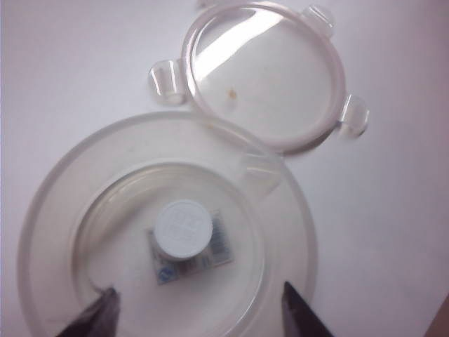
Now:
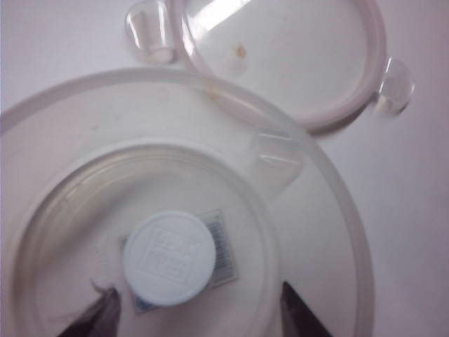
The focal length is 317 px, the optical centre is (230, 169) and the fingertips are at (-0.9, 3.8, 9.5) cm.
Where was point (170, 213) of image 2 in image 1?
[183, 201]
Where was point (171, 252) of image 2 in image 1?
[184, 225]
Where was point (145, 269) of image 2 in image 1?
[168, 235]
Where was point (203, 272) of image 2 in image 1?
[205, 238]
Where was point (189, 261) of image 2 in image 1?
[195, 231]
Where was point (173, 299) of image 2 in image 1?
[186, 254]
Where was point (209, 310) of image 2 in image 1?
[212, 283]
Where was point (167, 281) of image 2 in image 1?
[182, 242]
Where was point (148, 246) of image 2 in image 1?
[169, 222]
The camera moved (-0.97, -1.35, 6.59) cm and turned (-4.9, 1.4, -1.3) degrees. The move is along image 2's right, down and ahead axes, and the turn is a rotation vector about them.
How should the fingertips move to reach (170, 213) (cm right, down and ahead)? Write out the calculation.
In image 1: (183, 201)
Lens distortion: small
Corrected for the turn = (183, 201) rotated by (4.9, -1.4, 1.3) degrees = (175, 173)
Parallax in y = 173 - 213 = -40 px
Pixels from centre = 173 - 169 = 4 px
Depth = (focal length × move down - pixels from centre × move ahead) / parallax = (317 × (-1.35) - 4 × 6.59) / (-40) = (-427.95 - 26.36) / (-40) = -454.31 / (-40) = 11.4 cm
Right of the camera = (x - centre x) × depth / focal length = (170 - 230) × 11.4 / 317 = -2.2 cm
Down from the camera = (y - centre y) × depth / focal length = (213 - 169) × 11.4 / 317 = 1.6 cm
Offset = (right, down, depth) - fingertips = (-2.2, 1.6, 11.4) - (-0.9, 3.8, 9.5) = (-1.3, -2.2, 1.9) cm
Between the fingers? no
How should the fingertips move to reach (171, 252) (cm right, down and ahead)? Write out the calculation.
In image 1: (184, 225)
Lens distortion: small
Corrected for the turn = (184, 225) rotated by (4.9, -1.4, 1.3) degrees = (176, 196)
Parallax in y = 196 - 252 = -56 px
Pixels from centre = 196 - 169 = 27 px
Depth = (focal length × move down - pixels from centre × move ahead) / parallax = (317 × (-1.35) - 27 × 6.59) / (-56) = (-427.95 - 177.93) / (-56) = -605.88 / (-56) = 10.8 cm
Right of the camera = (x - centre x) × depth / focal length = (171 - 230) × 10.8 / 317 = -2.0 cm
Down from the camera = (y - centre y) × depth / focal length = (252 - 169) × 10.8 / 317 = 2.8 cm
Offset = (right, down, depth) - fingertips = (-2.0, 2.8, 10.8) - (-0.9, 3.8, 9.5) = (-1.1, -1.0, 1.3) cm
Between the fingers? no
